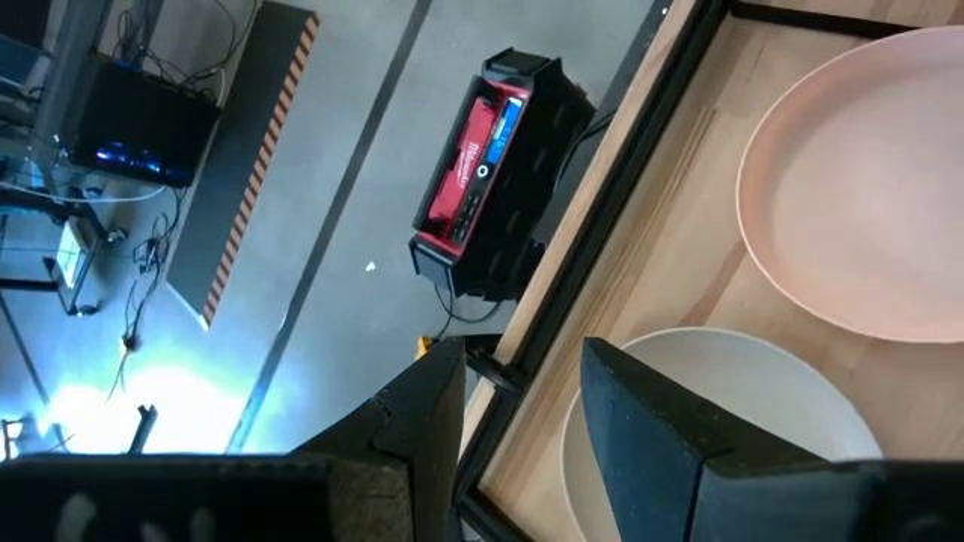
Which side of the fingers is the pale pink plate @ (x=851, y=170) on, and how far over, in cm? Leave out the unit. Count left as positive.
-23.0

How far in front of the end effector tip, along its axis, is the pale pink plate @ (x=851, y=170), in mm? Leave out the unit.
226

